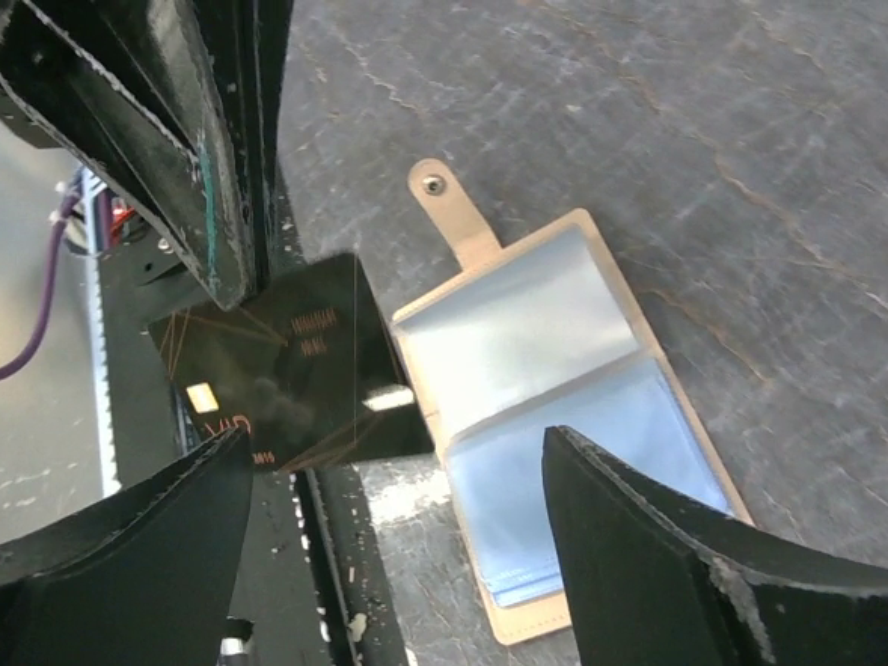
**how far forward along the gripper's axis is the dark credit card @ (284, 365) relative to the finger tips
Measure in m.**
0.026

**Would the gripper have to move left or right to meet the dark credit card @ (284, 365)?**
left

